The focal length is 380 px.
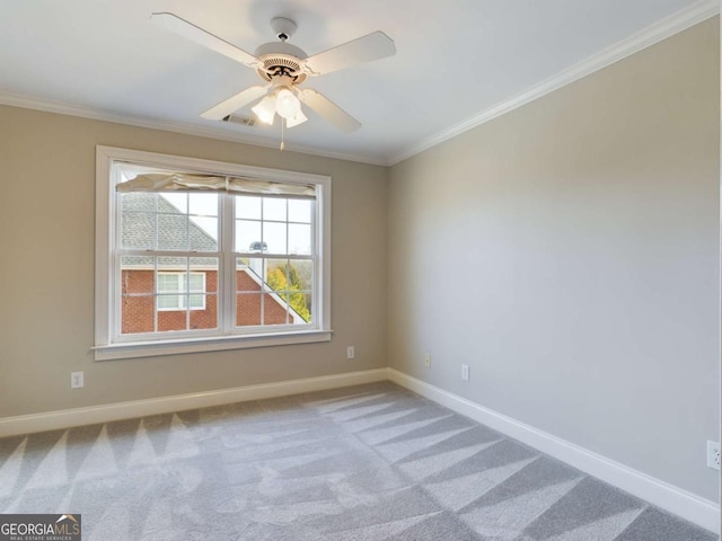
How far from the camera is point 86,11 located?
184cm

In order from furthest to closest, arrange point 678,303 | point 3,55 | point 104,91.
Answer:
point 104,91 → point 3,55 → point 678,303

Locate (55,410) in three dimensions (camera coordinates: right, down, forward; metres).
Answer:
(-2.27, 1.05, 2.81)

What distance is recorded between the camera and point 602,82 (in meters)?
2.19

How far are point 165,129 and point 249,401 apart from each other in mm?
2476

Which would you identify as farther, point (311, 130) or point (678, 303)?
point (311, 130)

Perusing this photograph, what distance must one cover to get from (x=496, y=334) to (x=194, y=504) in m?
2.22

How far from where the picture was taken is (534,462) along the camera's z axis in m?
2.35

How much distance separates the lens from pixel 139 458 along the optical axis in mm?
2381

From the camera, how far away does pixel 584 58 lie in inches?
86.4

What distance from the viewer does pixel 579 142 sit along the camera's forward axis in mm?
2309

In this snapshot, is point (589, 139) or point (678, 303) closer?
point (678, 303)

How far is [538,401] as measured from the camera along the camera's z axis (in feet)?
8.36

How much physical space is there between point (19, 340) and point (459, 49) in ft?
11.6

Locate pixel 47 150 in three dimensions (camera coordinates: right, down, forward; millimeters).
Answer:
(-2318, -890, 2797)

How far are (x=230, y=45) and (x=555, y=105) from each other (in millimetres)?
2004

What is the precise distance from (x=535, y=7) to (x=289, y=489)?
273 cm

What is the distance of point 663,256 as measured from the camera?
191cm

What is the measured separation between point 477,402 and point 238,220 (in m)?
2.64

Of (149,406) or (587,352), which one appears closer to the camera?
(587,352)

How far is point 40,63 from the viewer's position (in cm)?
228

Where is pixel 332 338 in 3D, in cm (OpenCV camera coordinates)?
(-29, 70, 387)

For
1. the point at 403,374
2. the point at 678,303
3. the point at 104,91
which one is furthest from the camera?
the point at 403,374
